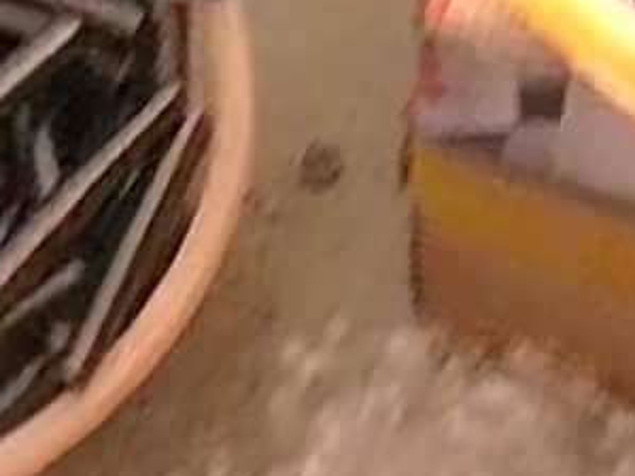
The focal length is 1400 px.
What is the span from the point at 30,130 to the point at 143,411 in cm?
16.7

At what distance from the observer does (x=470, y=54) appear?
0.522 m

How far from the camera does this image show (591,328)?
0.783 metres

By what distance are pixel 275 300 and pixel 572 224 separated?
6.70 inches

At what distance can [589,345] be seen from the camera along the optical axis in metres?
0.783

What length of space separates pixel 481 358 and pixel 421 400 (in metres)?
0.048

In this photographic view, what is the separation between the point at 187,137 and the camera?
70.2 cm

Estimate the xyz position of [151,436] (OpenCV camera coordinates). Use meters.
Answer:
(-0.084, 0.103, 0.765)

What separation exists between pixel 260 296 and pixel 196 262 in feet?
0.386

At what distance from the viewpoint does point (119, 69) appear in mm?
721

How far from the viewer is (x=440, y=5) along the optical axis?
1.702 feet

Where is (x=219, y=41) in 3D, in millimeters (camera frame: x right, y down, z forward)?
(-49, -99, 717)

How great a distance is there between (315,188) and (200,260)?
0.532 ft

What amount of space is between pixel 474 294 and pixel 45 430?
0.257 meters

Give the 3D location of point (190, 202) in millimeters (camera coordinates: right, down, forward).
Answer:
(-59, -17, 688)

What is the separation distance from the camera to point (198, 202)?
68.9 cm

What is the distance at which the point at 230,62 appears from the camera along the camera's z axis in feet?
2.330

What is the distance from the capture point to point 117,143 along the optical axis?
0.670m
